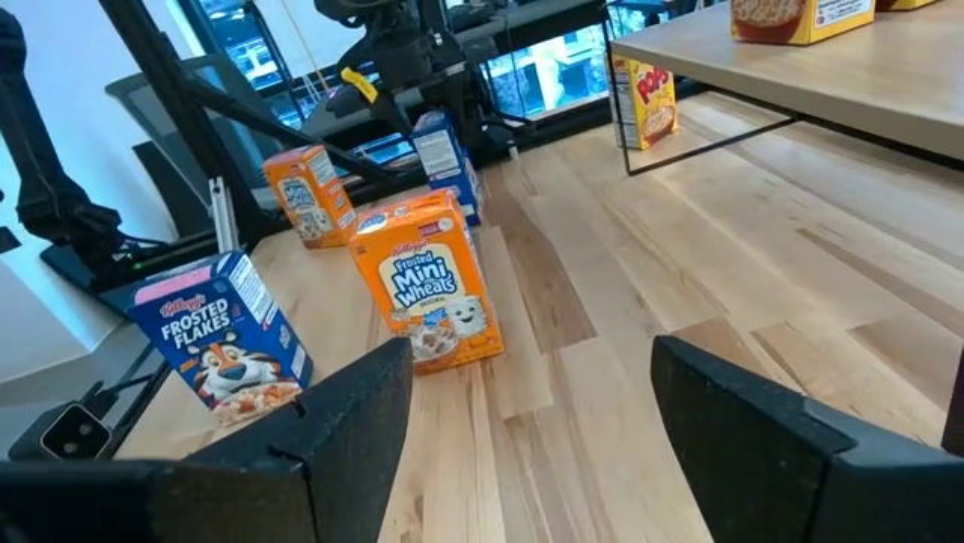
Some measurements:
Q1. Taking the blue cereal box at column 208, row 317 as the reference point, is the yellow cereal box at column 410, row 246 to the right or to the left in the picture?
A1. Right

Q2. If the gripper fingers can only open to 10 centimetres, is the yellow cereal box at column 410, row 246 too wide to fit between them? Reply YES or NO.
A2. NO

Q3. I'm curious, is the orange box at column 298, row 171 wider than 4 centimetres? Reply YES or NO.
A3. YES

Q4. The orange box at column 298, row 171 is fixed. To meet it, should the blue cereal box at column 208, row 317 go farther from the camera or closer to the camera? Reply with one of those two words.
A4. Farther

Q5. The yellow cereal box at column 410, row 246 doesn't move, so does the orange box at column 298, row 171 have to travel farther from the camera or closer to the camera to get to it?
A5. Closer

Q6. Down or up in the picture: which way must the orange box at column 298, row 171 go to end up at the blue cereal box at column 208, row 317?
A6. Down

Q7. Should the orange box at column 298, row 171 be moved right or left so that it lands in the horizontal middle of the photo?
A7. Right

